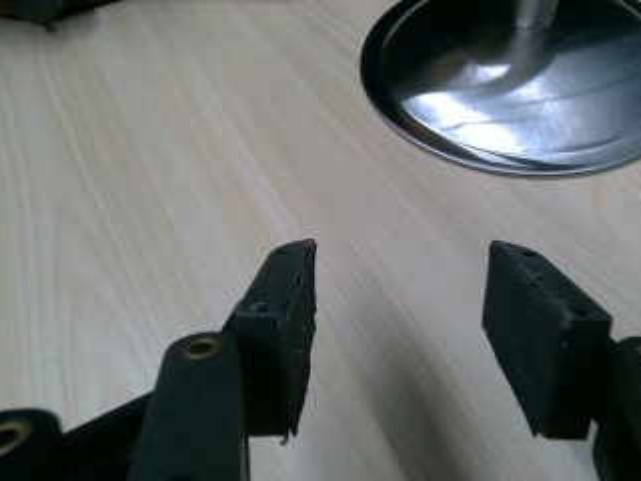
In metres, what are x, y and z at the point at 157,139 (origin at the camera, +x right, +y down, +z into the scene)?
(-0.072, -0.045, 0.202)

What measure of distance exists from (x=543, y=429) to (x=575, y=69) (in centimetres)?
16.9

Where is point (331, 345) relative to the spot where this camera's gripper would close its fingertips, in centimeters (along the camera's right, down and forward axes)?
(-1.5, 2.7, 2.7)

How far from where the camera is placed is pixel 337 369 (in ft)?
0.440

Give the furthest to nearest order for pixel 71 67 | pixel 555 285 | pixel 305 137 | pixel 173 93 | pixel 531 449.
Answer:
pixel 71 67 → pixel 173 93 → pixel 305 137 → pixel 531 449 → pixel 555 285

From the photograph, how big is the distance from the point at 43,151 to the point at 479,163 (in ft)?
0.635

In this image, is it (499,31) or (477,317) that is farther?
(499,31)

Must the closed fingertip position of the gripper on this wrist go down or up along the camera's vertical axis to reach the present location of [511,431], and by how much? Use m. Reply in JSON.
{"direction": "down", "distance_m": 0.047}

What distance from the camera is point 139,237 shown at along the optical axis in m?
0.173

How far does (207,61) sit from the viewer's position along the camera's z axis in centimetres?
22.8

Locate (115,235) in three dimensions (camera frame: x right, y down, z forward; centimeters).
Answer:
(-7.9, -0.2, 17.6)

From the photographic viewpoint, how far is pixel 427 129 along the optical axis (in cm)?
17.8

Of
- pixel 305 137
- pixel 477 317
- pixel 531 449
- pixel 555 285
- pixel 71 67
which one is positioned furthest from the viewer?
pixel 71 67

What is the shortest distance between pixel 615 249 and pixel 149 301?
16.2 cm

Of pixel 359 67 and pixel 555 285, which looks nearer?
pixel 555 285

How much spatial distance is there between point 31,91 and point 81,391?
0.171 metres

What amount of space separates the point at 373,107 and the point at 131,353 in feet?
0.445

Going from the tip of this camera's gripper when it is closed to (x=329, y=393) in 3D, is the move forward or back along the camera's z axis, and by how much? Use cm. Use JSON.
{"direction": "forward", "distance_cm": 1.9}

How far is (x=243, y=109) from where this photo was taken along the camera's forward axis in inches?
8.04

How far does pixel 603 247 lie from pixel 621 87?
8.0cm

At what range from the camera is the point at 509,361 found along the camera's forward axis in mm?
84

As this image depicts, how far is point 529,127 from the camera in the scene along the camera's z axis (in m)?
0.169

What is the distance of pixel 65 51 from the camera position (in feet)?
0.828

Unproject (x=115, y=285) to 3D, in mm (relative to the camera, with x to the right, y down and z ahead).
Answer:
(-74, 16, 164)

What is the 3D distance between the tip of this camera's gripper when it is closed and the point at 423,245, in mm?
45

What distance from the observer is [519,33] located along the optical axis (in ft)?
0.601

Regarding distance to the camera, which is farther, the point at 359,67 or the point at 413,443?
the point at 359,67
